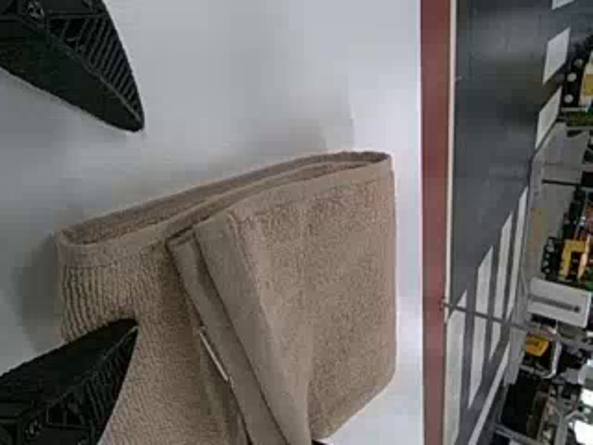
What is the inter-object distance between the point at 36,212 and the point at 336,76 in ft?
0.721

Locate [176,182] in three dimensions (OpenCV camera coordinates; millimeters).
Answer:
(-63, -21, 211)

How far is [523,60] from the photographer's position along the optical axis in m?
4.291

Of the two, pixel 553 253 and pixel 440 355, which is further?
pixel 553 253

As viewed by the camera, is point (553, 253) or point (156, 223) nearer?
point (156, 223)

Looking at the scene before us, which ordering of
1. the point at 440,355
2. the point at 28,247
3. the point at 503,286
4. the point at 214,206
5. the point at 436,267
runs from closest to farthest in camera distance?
the point at 28,247 < the point at 214,206 < the point at 436,267 < the point at 440,355 < the point at 503,286

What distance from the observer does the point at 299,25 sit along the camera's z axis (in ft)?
0.848

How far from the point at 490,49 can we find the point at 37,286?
12.744 feet

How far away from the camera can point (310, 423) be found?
248 millimetres

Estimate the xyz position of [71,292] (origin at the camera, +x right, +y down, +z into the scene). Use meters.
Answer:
(-0.094, 0.029, 0.167)

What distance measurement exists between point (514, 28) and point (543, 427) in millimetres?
7018

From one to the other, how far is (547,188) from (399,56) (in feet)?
25.016

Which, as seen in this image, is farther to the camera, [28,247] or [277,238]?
[277,238]

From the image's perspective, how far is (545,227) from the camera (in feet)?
24.249

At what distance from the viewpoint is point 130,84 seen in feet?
0.542

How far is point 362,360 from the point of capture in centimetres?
28.2

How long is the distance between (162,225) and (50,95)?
68 mm

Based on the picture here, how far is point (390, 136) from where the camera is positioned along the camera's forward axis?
1.254 feet

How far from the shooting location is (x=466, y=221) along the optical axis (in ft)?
11.804

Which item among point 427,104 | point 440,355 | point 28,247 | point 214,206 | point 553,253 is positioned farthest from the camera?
point 553,253

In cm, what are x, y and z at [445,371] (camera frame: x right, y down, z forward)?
(146.9, 147.3, 394.4)

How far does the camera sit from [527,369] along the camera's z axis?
757.2 centimetres

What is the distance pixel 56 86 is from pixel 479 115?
3.695m
